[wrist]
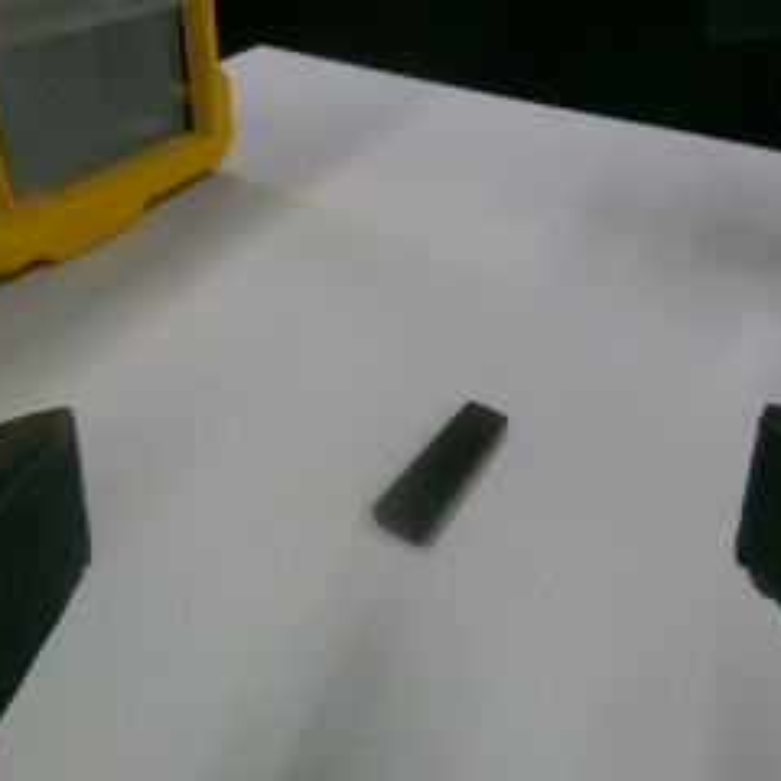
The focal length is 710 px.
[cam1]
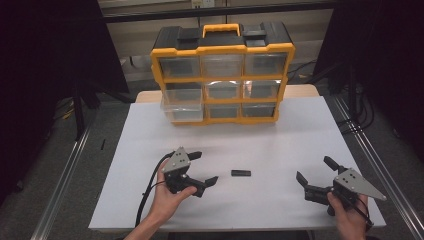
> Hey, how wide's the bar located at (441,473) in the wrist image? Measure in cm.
1.6
